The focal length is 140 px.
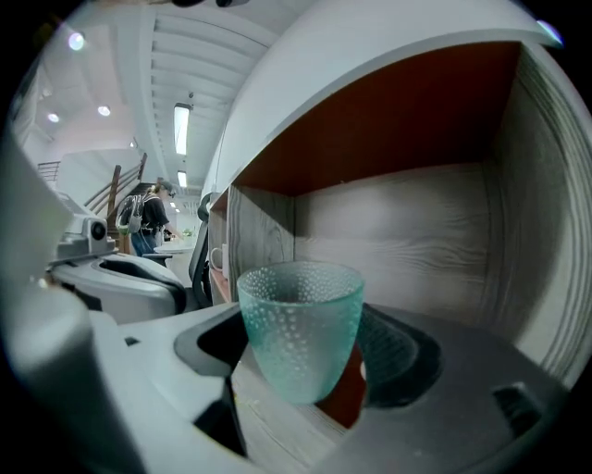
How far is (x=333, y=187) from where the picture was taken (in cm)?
21.5

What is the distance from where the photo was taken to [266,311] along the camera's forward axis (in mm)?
66

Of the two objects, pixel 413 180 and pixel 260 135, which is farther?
pixel 260 135

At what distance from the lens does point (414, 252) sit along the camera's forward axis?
0.427 feet

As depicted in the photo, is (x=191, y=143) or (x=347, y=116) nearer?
(x=347, y=116)

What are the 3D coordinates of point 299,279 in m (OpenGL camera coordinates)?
(0.000, -0.040, -0.127)

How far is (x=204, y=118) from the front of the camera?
1514mm

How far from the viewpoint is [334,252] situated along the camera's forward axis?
0.21 meters

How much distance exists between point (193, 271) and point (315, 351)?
869 mm

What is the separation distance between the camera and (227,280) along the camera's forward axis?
330mm

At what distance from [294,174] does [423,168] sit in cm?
15.6

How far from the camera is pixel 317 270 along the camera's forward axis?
12.5 cm

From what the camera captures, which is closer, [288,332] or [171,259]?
[288,332]

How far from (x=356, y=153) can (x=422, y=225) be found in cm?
10.5

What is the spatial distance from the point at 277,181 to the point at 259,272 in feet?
0.47

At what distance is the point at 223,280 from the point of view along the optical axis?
0.33 metres

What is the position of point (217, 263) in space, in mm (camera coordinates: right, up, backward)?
(-223, -74, -345)

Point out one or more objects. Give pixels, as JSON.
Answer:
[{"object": "teal dimpled glass cup", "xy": [301, 324]}]
